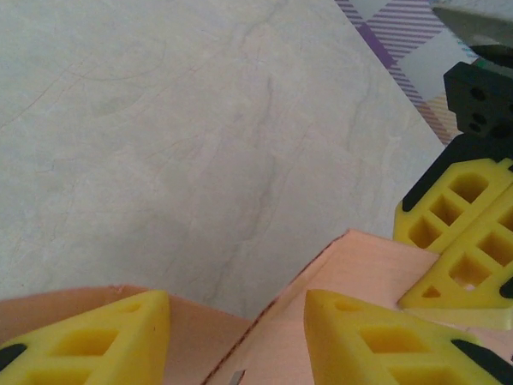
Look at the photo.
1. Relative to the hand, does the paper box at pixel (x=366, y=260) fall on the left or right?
right
